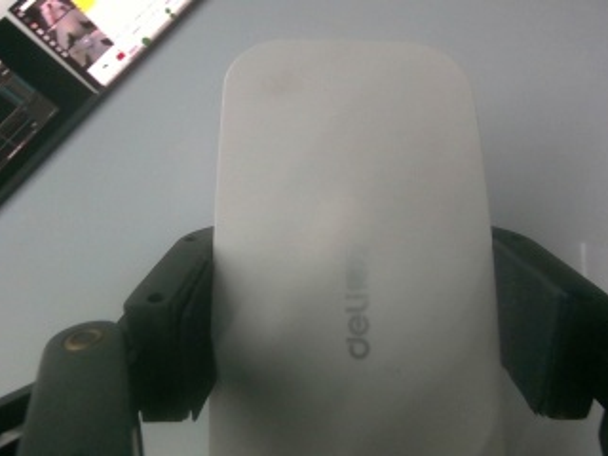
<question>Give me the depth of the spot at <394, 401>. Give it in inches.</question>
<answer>~3.3 inches.</answer>
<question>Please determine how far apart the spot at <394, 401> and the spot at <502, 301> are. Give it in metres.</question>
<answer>~0.031 metres.</answer>
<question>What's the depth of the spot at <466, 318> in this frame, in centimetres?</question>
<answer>~8.7 centimetres.</answer>
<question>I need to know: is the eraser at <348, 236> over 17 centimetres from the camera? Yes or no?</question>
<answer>No.</answer>
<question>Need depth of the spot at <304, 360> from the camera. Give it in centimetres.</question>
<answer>~8.5 centimetres.</answer>
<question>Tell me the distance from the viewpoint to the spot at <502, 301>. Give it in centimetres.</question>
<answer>~8.7 centimetres.</answer>
